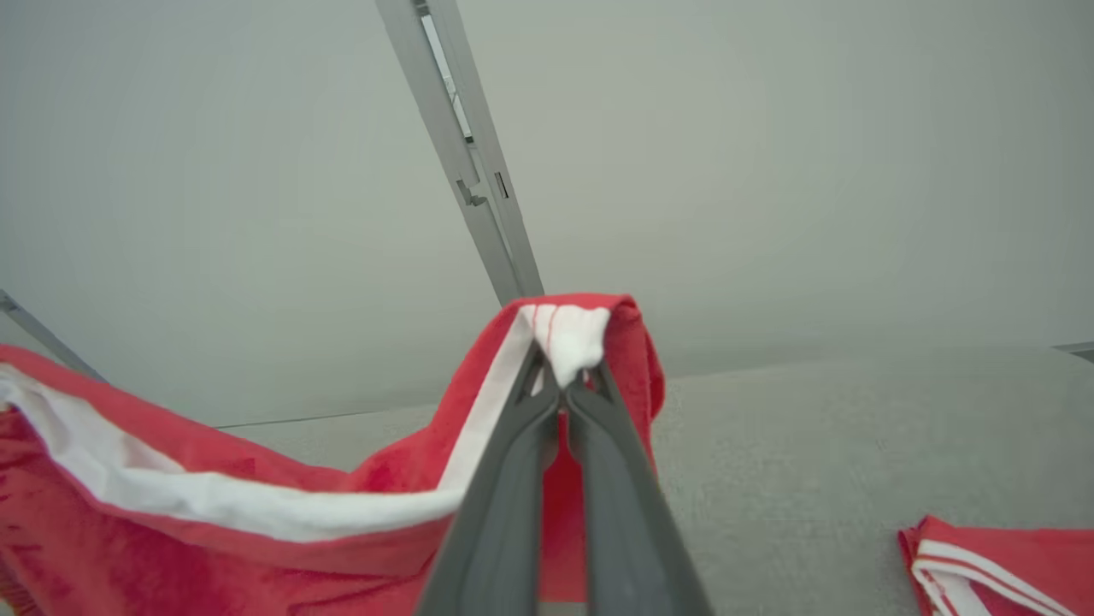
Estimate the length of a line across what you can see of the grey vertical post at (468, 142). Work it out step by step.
Actual span: about 8.0 cm
Edges: (437, 154), (495, 133)
Apparent span = sqrt((495 - 437)^2 + (154 - 133)^2) = 62 px
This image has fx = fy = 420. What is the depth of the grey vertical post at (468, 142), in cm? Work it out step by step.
Distance from the camera = focal length * actual span / apparent span = 420 * 8.0 / 62 = 54.2 cm
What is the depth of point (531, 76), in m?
0.472
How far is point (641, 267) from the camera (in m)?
0.603
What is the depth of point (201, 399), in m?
0.951
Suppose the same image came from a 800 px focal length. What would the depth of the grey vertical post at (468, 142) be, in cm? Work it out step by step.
Distance from the camera = focal length * actual span / apparent span = 800 * 8.0 / 62 = 103.2 cm
